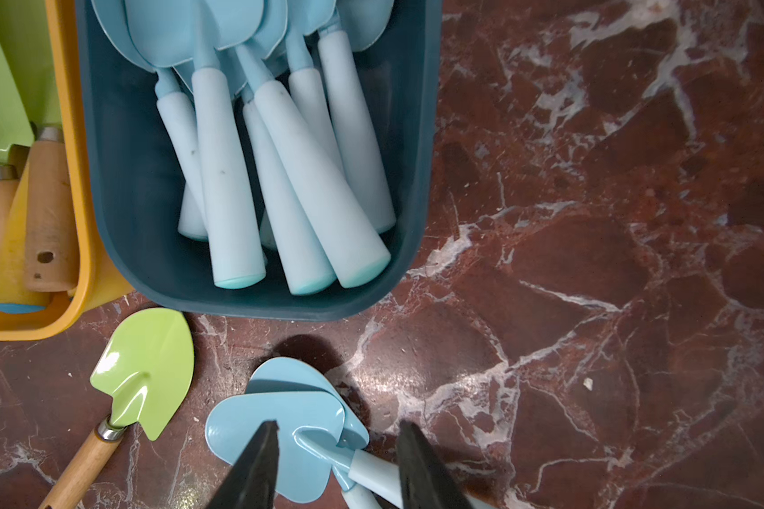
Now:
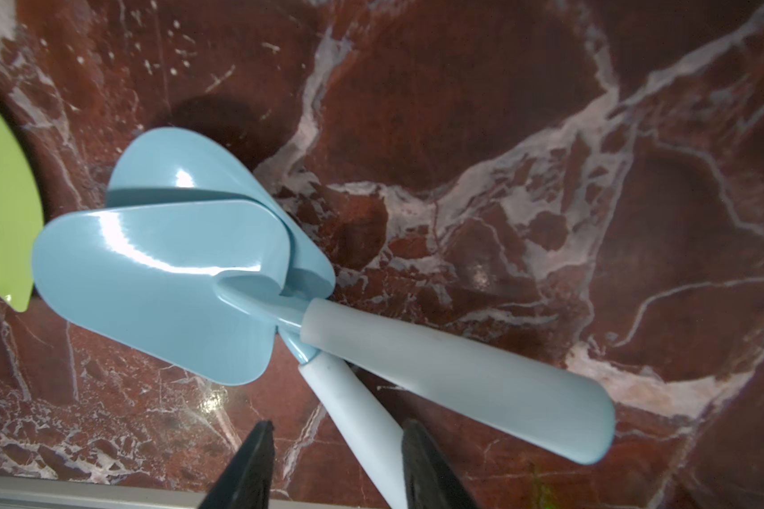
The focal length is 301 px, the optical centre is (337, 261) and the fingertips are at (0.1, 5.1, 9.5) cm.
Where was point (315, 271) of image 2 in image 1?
[356, 431]
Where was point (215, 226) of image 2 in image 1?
[305, 404]
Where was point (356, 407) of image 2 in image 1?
out of view
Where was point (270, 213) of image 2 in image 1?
[333, 397]
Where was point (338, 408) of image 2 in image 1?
out of view
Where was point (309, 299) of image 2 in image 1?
[353, 449]
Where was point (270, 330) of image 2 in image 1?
[328, 467]
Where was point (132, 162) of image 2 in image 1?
[268, 370]
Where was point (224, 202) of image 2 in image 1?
[310, 392]
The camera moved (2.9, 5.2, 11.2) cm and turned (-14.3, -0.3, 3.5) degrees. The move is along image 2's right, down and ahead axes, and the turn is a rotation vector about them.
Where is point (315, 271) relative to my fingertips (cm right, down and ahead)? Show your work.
Same point in image 1: (356, 431)
Lens distortion: small, but non-square pixels can throw off triangulation
Depth by eye ≈ 11.8 cm
Right of the camera = (x - centre x) · depth / focal length = (315 - 337) · 11.8 / 301 = -0.9 cm
Down from the camera = (y - centre y) · depth / focal length = (271 - 261) · 11.8 / 301 = 0.4 cm
Offset = (right, down, depth) - fingertips = (-0.9, 0.4, 11.8) - (0.1, 5.1, 9.5) = (-1.0, -4.7, 2.3) cm
If I closed now, would that point be between the fingertips? no
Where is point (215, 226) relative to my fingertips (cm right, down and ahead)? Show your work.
Same point in image 1: (305, 404)
Lens distortion: small
Corrected for the turn = (305, 404) rotated by (14.3, 0.3, -3.5) degrees = (315, 322)
Disparity in x = 315 - 215 = 100 px
Pixels from centre = 315 - 337 = -22 px
Depth = (focal length · move right - pixels from centre · move ahead) / disparity = (301 · 2.9 - (-22) · 11.2) / 100 = (872.9 - (-246.4)) / 100 = 1119.3 / 100 = 11.2 cm
Right of the camera = (x - centre x) · depth / focal length = (215 - 337) · 11.2 / 301 = -4.5 cm
Down from the camera = (y - centre y) · depth / focal length = (226 - 261) · 11.2 / 301 = -1.3 cm
Offset = (right, down, depth) - fingertips = (-4.5, -1.3, 11.2) - (0.1, 5.1, 9.5) = (-4.6, -6.4, 1.7) cm
If I closed now, would that point be between the fingertips? no
